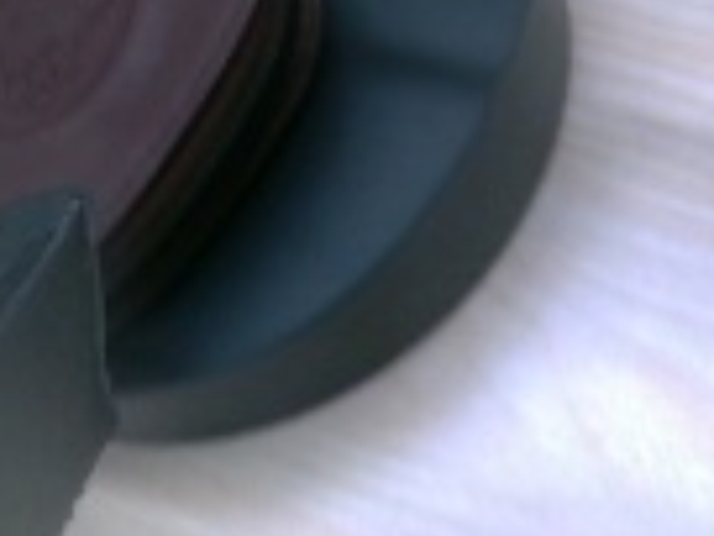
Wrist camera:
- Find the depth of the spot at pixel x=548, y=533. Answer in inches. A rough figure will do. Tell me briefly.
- The spot at pixel x=548, y=533 is at a depth of 7 in.
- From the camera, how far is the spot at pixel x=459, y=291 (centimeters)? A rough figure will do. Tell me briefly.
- The camera sees the spot at pixel x=459, y=291 at a depth of 20 cm.
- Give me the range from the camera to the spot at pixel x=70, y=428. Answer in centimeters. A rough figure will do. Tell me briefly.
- The z-distance from the camera to the spot at pixel x=70, y=428 is 10 cm.
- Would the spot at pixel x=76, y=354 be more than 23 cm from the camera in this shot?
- No.
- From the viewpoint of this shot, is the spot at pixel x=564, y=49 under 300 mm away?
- Yes.
